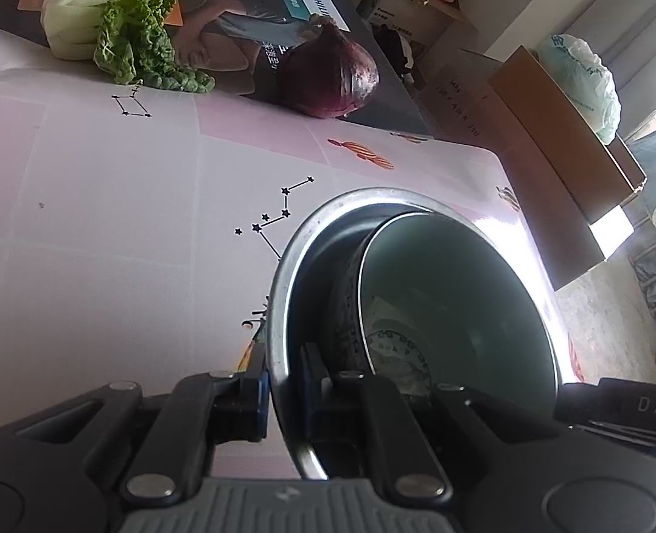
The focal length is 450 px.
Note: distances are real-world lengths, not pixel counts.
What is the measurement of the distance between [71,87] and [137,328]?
190mm

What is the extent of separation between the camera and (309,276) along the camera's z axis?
15.4cm

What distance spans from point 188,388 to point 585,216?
92.0 cm

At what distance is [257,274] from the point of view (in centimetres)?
26.0

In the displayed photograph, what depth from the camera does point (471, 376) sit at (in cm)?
20.0

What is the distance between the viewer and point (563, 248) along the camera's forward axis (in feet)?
2.796

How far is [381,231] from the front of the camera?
173 millimetres

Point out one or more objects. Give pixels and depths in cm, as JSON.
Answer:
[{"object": "pink patterned table", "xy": [38, 173], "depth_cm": 21.4}, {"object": "red onion", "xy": [331, 76], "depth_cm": 39.5}, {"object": "blue-and-white ceramic bowl", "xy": [452, 294], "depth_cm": 20.8}, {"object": "steel bowl", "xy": [311, 246], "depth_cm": 15.4}]

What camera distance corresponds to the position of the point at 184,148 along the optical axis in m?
0.276

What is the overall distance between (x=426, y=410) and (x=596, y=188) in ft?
2.887

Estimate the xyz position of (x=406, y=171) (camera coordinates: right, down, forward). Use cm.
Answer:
(7.1, -8.4, 39.6)

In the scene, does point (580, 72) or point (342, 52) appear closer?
point (342, 52)

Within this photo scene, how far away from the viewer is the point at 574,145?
0.791 meters

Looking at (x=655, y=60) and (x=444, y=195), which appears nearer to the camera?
(x=444, y=195)

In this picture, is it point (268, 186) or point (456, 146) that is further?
point (456, 146)

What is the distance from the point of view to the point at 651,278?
1953 mm

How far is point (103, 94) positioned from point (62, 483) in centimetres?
29.4

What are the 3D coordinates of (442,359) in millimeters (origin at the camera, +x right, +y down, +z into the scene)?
(53, 43, 203)
